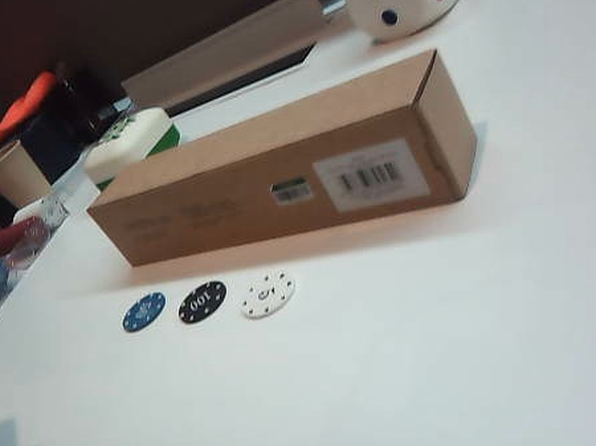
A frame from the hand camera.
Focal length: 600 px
Based on this photo, what's the distance between the paper cup seen at (x=19, y=171) and the box seen at (x=282, y=166)? Answer in a sentence. The segment joining the paper cup seen at (x=19, y=171) and the box seen at (x=282, y=166) has a length of 551 mm.
Camera-to-paper cup seen at (x=19, y=171) range? Answer in a sentence. The distance from the camera to the paper cup seen at (x=19, y=171) is 831 mm.
To grasp the box seen at (x=282, y=166), what opening width is needed? Answer in a sentence. To fit around the box seen at (x=282, y=166), the fingers should spread 90 mm.
